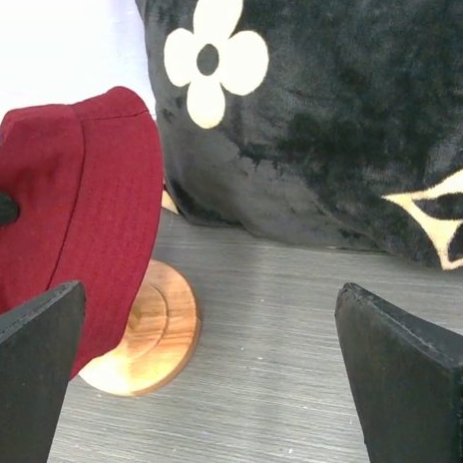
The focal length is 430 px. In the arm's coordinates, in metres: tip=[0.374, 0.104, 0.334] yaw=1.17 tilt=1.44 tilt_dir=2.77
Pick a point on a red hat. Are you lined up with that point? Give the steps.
Red hat: pixel (75, 165)
Spot straight below the gripper: (282, 433)
Gap right in the image: about -0.085 m
Gap up in the image: about 0.102 m
Image right, in the arm's axes = (cos(yaw), sin(yaw)) = (cos(1.17), sin(1.17)) = (0.390, 0.921)
Image up, in the arm's axes = (-sin(yaw), cos(yaw)) = (-0.921, 0.390)
Move = gap right * image right + gap up * image up = -0.085 * (0.390, 0.921) + 0.102 * (-0.921, 0.390) = (-0.127, -0.039) m
Target = tip + move = (0.374, 0.104) + (-0.127, -0.039) = (0.247, 0.065) m
Distance to move = sqrt((-0.127)^2 + (-0.039)^2) = 0.133 m
Lined up (within 0.02 m)? 0.133 >= 0.02, so no
